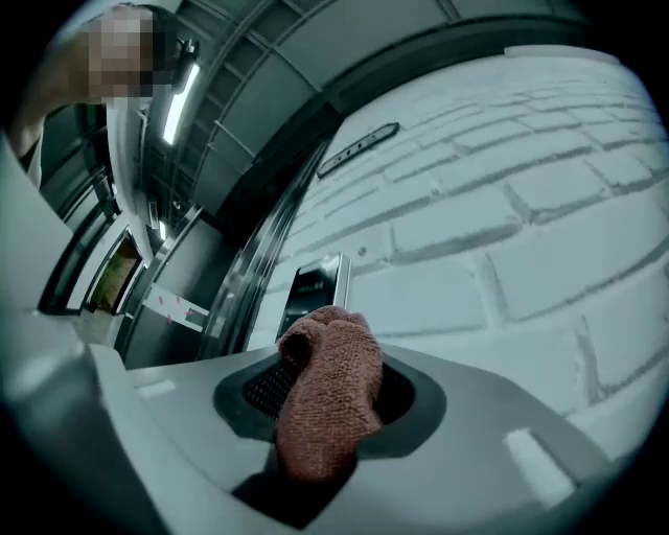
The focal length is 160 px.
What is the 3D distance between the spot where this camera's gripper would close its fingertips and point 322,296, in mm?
38

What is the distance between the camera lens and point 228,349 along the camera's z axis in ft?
0.65

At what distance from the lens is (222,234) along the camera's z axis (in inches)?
68.55

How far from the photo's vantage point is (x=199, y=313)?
1344 millimetres

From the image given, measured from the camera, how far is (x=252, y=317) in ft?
0.77

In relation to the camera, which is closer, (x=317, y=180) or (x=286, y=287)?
(x=286, y=287)

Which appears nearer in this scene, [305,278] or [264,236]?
[305,278]

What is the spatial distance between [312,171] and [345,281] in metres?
0.51

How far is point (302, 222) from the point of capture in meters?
0.33

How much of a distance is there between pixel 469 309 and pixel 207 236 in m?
2.24

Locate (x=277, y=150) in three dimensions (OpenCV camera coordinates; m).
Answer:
(-0.644, -1.285, 1.483)

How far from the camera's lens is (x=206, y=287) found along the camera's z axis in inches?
58.15

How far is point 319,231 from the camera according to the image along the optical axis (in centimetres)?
25.7

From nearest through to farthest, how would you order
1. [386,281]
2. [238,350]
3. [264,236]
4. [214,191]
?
[386,281], [238,350], [264,236], [214,191]

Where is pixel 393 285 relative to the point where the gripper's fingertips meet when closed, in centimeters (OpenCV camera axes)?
(5.6, -3.6, 2.1)

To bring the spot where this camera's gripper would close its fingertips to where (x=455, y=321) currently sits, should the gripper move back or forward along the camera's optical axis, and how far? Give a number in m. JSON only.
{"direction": "back", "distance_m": 0.022}

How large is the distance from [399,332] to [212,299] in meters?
2.03

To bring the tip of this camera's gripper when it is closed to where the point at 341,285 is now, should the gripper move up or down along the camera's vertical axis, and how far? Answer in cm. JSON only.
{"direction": "up", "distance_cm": 3.5}

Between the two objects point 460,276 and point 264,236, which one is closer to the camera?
point 460,276

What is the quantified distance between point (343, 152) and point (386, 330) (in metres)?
0.49

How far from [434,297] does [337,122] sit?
72.65 inches

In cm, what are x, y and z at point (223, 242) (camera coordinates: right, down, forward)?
(-141.2, -28.4, 173.9)

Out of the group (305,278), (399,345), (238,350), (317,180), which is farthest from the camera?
(317,180)

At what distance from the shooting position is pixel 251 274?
0.27 m

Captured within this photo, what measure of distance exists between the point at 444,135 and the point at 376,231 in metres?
0.23

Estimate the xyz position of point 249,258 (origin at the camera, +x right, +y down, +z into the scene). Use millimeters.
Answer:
(-175, -14, 299)

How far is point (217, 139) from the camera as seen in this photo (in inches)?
47.58
